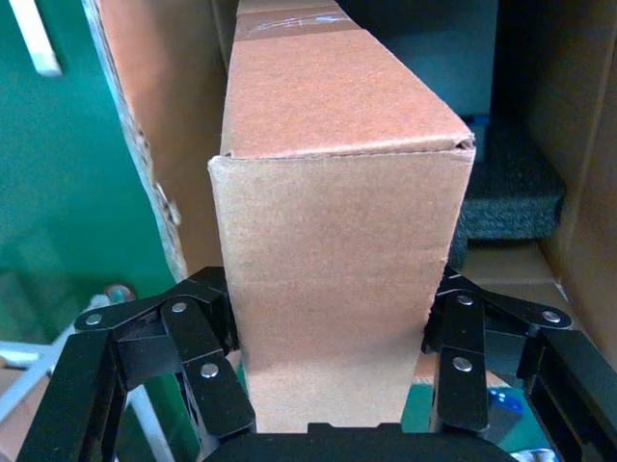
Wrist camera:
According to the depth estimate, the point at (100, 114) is 98.7 centimeters from the camera.
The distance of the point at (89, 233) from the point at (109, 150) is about 31.6 centimeters.
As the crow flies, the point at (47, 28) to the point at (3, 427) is 86.4 centimeters.
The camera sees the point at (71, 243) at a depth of 126.2 centimeters.
